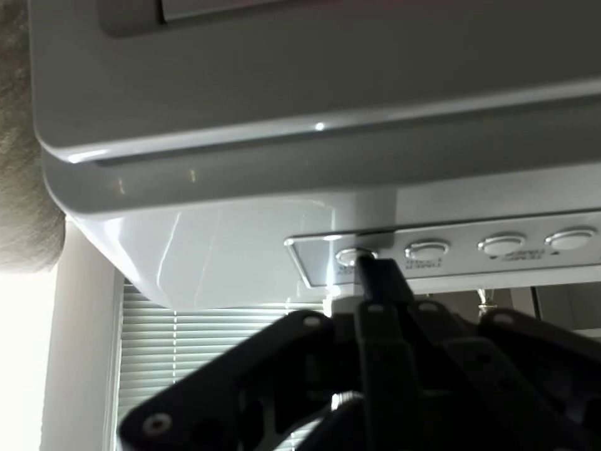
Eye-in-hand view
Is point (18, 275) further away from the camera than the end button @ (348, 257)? Yes.
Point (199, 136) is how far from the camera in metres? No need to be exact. 0.13
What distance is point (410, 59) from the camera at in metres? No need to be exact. 0.12
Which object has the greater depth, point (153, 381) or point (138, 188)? point (153, 381)
